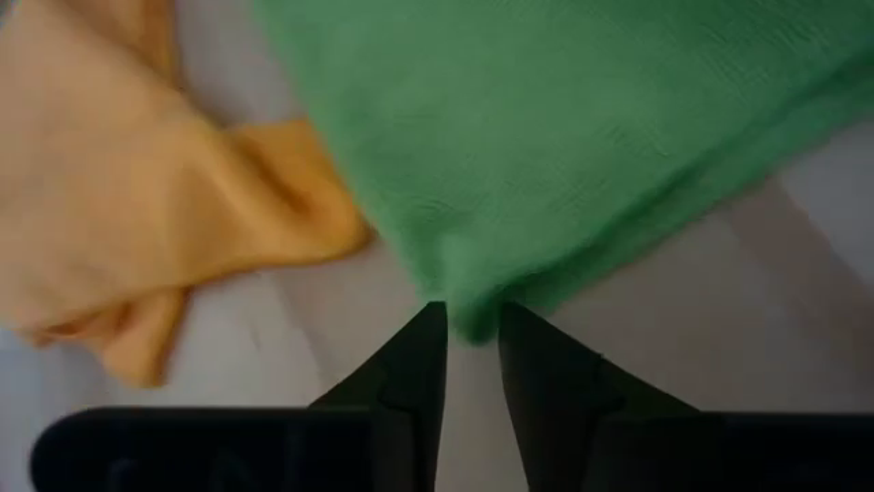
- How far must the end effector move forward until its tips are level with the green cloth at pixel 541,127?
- Close to 0.8 in.
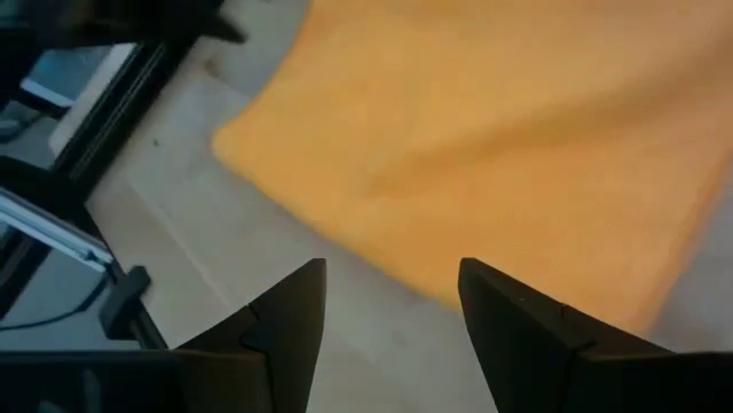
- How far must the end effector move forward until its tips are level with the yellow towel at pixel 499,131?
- Close to 4.4 in.
